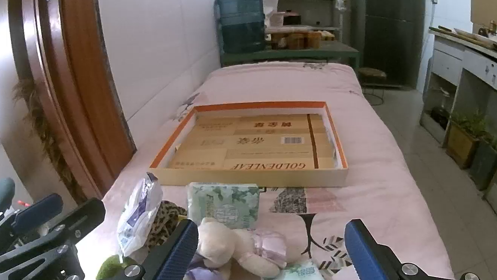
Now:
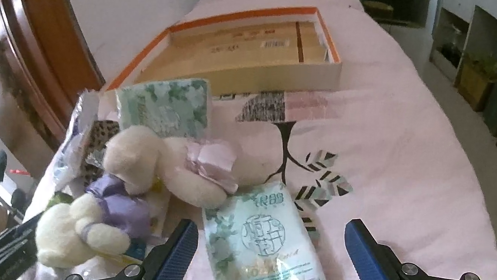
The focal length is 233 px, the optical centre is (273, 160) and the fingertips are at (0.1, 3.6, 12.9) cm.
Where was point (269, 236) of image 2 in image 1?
out of view
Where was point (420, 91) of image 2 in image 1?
[405, 182]
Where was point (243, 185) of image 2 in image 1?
[288, 262]
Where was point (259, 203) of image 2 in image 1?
[300, 274]
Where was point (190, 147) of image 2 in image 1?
[255, 238]
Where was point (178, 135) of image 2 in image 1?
[239, 226]
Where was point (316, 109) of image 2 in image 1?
[329, 203]
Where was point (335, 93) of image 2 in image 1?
[341, 189]
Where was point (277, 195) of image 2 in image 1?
[310, 268]
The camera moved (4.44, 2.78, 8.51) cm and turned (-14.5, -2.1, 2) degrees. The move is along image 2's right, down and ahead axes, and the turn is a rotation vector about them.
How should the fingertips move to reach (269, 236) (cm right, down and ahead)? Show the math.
Same point in image 1: out of view, so can't triangulate
Depth by eye ≈ 12.2 cm
Right of the camera ≈ -0.2 cm
Down from the camera ≈ 4.2 cm
From the fingertips = (right, down, depth) − fingertips = (-0.2, 4.2, 12.2) − (0.1, 3.6, 12.9) = (-0.3, 0.6, -0.7) cm
If I closed now, would that point be between the fingertips? yes
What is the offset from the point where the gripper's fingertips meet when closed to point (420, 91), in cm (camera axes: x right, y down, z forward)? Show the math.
Same point in image 1: (405, 182)
Lens distortion: too large to triangulate
Depth by eye ≈ 23.0 cm
Right of the camera ≈ 17.6 cm
Down from the camera ≈ -8.2 cm
From the fingertips = (right, down, depth) − fingertips = (17.6, -8.2, 23.0) − (0.1, 3.6, 12.9) = (17.5, -11.8, 10.1) cm
If I closed now, would that point be between the fingertips? no
